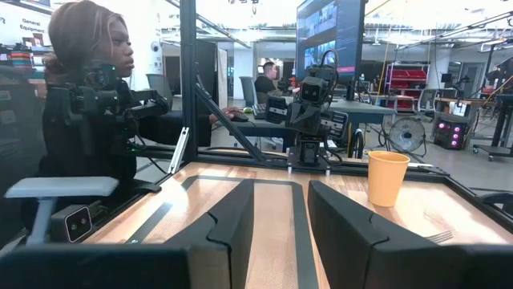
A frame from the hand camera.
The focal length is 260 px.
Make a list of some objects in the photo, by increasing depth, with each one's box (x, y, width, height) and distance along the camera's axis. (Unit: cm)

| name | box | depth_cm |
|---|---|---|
| orange cup | [368, 151, 42, 56] | 52.8 |
| large monitor | [296, 0, 69, 83] | 117.1 |
| black fan | [388, 117, 38, 40] | 406.7 |
| black computer tower | [434, 119, 33, 31] | 428.3 |
| gray office chair | [417, 89, 21, 33] | 475.6 |

